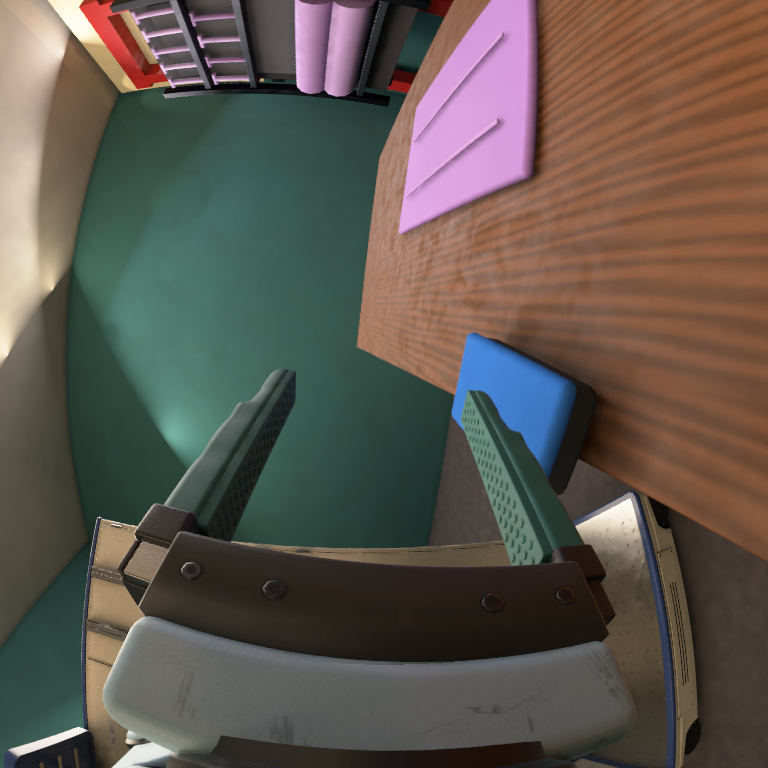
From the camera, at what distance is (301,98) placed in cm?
175.9

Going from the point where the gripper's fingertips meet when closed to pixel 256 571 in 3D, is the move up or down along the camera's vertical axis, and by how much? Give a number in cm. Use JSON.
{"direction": "down", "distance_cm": 2.6}

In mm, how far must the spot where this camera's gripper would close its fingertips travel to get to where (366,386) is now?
1978

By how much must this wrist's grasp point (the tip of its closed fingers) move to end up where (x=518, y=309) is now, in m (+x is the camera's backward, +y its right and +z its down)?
(-0.096, 0.107, -0.064)

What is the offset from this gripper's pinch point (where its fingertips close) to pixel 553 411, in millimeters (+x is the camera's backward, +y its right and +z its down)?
(2, 87, 8)

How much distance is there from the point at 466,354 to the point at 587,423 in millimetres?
124

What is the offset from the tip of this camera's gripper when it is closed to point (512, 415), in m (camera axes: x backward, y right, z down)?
(-0.036, 0.079, 0.013)

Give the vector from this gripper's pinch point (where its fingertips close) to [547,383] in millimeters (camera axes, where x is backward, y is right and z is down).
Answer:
(-5, 87, -6)

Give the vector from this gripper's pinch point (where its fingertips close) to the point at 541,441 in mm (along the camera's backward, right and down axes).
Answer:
(-5, 84, 24)

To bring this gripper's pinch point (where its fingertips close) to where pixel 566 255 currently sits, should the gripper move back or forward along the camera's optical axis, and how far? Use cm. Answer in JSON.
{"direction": "forward", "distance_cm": 3.6}

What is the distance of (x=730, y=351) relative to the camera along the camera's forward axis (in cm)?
9.4

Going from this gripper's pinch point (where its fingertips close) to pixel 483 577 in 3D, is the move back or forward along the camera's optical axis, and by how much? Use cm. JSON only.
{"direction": "back", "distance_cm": 11.1}

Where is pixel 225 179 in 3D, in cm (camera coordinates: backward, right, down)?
(-177.6, -96.2, -124.1)

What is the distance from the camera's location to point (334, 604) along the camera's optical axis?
0.049 meters

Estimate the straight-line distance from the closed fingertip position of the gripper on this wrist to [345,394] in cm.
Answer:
197.3

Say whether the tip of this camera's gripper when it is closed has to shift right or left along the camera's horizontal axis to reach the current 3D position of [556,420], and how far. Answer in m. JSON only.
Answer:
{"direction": "right", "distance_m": 0.088}

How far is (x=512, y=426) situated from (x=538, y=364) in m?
0.040

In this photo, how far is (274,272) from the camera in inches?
76.19

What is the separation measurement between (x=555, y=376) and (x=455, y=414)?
0.126 meters

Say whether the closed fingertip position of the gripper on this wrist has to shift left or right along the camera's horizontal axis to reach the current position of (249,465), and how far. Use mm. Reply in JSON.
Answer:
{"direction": "left", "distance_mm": 39}
